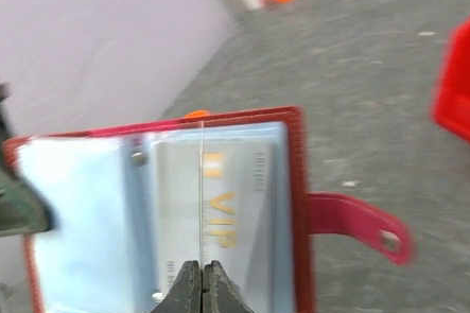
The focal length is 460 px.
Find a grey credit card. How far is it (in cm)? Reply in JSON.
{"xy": [218, 227], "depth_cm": 22.3}
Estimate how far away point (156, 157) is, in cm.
21.4
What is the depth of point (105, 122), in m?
0.864
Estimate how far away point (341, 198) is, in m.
0.216
